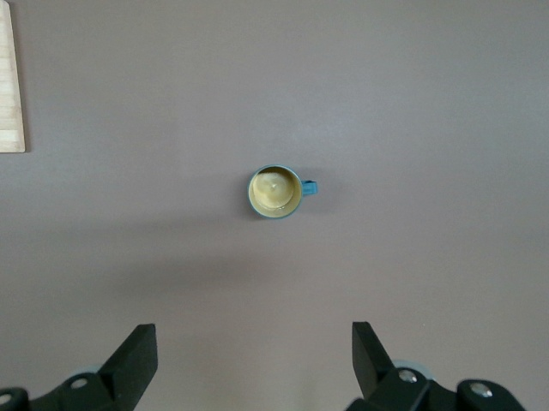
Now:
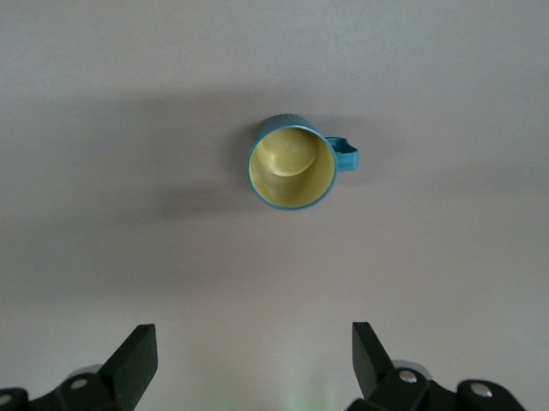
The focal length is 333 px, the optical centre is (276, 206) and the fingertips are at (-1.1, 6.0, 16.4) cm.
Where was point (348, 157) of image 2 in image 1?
[310, 185]
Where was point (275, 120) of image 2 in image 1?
[265, 167]
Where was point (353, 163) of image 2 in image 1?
[314, 189]
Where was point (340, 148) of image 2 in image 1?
[305, 182]
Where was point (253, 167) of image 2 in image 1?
[250, 196]
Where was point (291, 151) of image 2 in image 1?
[276, 190]
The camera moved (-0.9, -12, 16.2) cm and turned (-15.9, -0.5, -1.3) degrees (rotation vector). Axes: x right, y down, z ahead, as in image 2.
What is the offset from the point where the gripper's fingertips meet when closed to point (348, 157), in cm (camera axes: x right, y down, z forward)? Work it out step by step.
In image 1: (310, 185)
Lens distortion: small
Without the rotation = (310, 185) rotated by (15.9, 0.5, 1.3) degrees = (317, 89)
Disparity in y = 89 - 157 = -68 px
Pixels from centre = 89 - 206 = -117 px
Depth = (focal length × move down - pixels from centre × move ahead) / disparity = (333 × (-12) - (-117) × 16.2) / (-68) = (-3996 - (-1895.4)) / (-68) = -2100.6 / (-68) = 30.9 cm
Right of the camera = (x - centre x) × depth / focal length = (348 - 276) × 30.9 / 333 = 6.7 cm
Down from the camera = (y - centre y) × depth / focal length = (157 - 206) × 30.9 / 333 = -4.5 cm
From the fingertips = (right, down, depth) - fingertips = (6.7, -4.5, 30.9) - (-1.1, 6.0, 16.4) = (7.8, -10.5, 14.5) cm
Between the fingers? no
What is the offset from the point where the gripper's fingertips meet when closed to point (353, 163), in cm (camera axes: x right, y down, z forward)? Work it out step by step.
In image 1: (314, 189)
Lens distortion: small
Without the rotation = (314, 189) rotated by (15.9, 0.5, 1.3) degrees = (321, 93)
Disparity in y = 93 - 163 = -70 px
Pixels from centre = 93 - 206 = -113 px
Depth = (focal length × move down - pixels from centre × move ahead) / disparity = (333 × (-12) - (-113) × 16.2) / (-70) = (-3996 - (-1830.6)) / (-70) = -2165.4 / (-70) = 30.9 cm
Right of the camera = (x - centre x) × depth / focal length = (353 - 276) × 30.9 / 333 = 7.1 cm
Down from the camera = (y - centre y) × depth / focal length = (163 - 206) × 30.9 / 333 = -4.0 cm
From the fingertips = (right, down, depth) - fingertips = (7.1, -4.0, 30.9) - (-1.1, 6.0, 16.4) = (8.2, -10.0, 14.5) cm
Between the fingers? no
